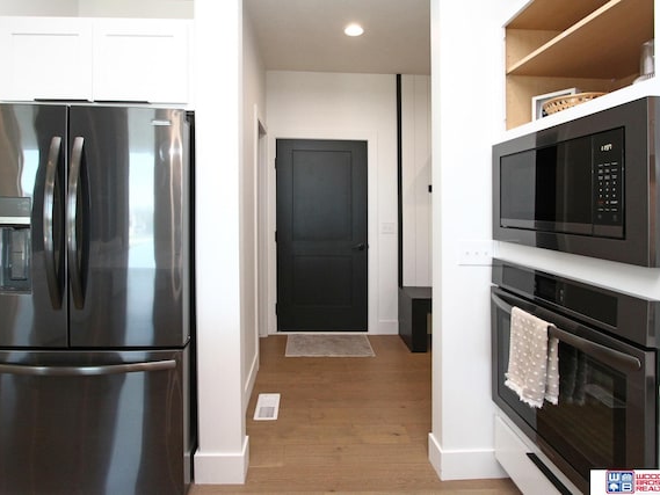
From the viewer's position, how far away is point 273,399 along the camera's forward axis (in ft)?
9.50

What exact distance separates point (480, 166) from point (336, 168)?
2.59 metres

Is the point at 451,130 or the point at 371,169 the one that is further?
the point at 371,169

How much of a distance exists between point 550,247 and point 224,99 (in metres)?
1.45

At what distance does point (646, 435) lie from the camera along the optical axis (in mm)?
1115

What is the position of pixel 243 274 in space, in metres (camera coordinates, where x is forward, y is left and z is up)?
(2.03, 0.42, -0.13)

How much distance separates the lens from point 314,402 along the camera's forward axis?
9.35 feet

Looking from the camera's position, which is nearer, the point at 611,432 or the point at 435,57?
the point at 611,432

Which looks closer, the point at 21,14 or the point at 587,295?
the point at 587,295

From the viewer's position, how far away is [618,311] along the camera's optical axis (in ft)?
3.98

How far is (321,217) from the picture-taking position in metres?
4.47

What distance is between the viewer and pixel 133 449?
174 cm

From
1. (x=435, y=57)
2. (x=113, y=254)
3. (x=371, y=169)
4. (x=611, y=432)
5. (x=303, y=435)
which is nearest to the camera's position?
(x=611, y=432)

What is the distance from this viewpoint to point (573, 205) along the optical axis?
1.42 meters

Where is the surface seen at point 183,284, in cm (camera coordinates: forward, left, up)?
(178, 61, -16)

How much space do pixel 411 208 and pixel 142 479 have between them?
11.4ft

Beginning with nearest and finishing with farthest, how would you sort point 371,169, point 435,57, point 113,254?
point 113,254 < point 435,57 < point 371,169

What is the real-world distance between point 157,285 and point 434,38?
1.70 metres

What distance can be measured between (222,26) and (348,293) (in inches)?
122

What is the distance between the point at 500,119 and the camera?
6.43ft

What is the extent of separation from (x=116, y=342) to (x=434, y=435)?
60.9 inches

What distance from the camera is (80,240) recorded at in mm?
1697

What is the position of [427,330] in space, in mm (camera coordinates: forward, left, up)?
(3993, -896, -771)
